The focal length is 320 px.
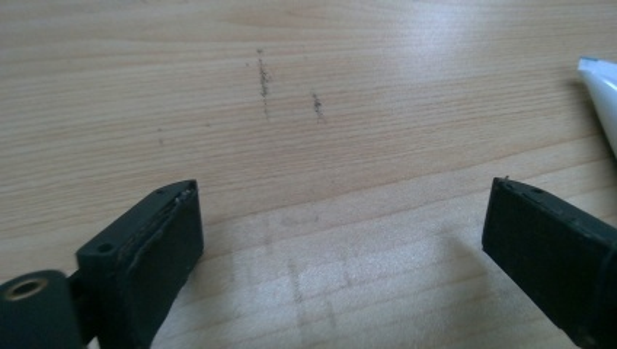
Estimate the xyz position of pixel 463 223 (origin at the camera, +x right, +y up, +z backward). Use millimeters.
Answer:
(53, -17, -109)

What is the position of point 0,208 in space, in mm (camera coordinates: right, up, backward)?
(-109, -12, -111)

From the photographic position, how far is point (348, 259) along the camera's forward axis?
103 mm

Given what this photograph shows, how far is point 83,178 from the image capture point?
0.384ft

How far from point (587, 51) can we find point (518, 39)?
0.031 m

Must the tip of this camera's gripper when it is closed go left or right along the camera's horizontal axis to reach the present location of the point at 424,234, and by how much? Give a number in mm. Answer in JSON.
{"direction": "right", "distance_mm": 29}

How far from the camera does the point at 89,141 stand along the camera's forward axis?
12.5cm

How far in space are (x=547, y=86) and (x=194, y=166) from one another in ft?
0.509

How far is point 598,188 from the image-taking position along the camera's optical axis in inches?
4.53

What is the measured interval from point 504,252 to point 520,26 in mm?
133

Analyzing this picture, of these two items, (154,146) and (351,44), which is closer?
(154,146)

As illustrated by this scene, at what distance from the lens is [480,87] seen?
0.454ft

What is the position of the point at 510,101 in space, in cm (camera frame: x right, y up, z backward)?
(8.7, 3.2, -13.5)

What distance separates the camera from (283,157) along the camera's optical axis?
121 mm

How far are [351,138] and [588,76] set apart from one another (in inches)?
3.98

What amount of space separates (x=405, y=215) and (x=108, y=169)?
0.111 meters

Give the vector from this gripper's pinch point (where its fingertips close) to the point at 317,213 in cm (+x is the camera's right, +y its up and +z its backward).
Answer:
(-0.6, -0.6, 0.3)

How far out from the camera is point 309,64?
5.71 inches

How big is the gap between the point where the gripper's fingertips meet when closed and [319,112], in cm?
3.8

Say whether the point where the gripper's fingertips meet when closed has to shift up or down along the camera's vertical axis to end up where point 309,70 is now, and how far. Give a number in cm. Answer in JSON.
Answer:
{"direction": "up", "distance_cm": 5.5}

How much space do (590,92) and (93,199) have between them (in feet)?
0.646

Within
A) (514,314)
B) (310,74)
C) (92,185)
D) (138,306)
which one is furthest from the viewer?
(310,74)

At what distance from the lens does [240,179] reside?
117 mm

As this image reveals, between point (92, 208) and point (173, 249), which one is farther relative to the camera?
point (92, 208)

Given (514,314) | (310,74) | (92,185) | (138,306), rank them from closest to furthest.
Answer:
(138,306) < (514,314) < (92,185) < (310,74)

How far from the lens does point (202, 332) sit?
0.303 ft

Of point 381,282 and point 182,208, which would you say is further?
point 381,282
